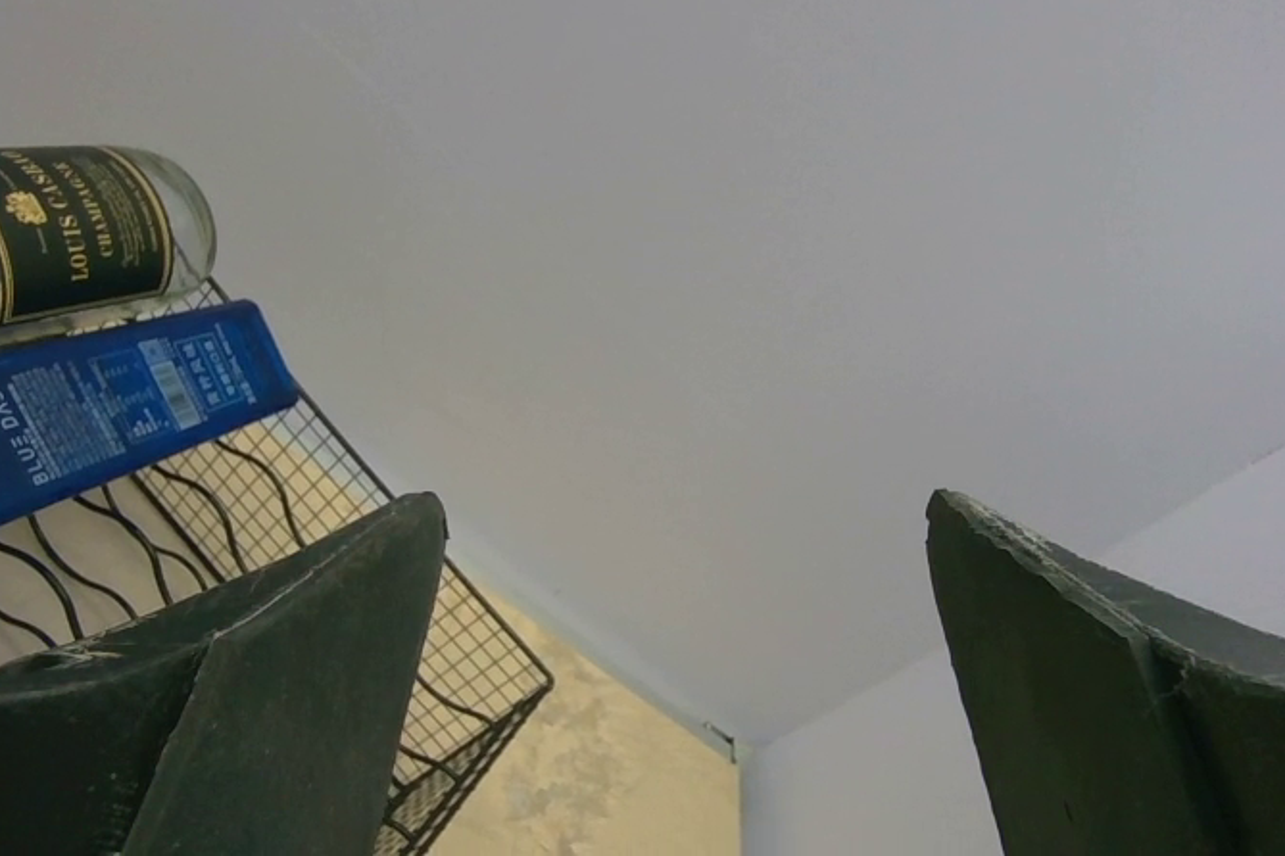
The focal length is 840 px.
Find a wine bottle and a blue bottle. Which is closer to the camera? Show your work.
Wine bottle: at (25, 242), depth: about 33.7 cm
Blue bottle: at (4, 428), depth: about 29.8 cm
Depths: 29.8 < 33.7
Answer: blue bottle
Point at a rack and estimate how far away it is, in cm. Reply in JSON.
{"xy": [121, 549], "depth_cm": 47.3}
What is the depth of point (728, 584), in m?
0.717
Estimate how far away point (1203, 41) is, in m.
0.503
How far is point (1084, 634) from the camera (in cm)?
10.0
